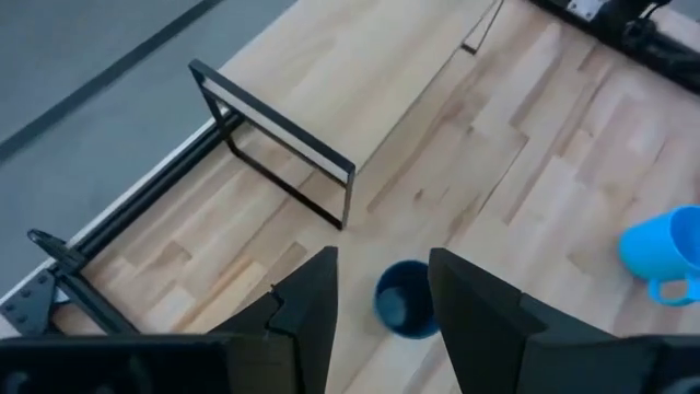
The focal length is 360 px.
Compared with the jaws, is the navy cup located at [405, 298] on the left or the right? Reply in plain English. -> Right, judging by the image.
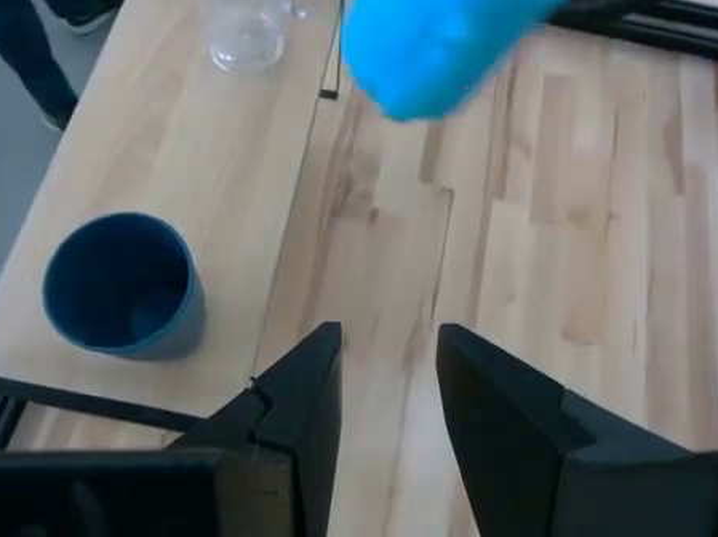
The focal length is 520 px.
Compared with the jaws, is the navy cup on the left or the right? Reply in plain English. -> Left, judging by the image.
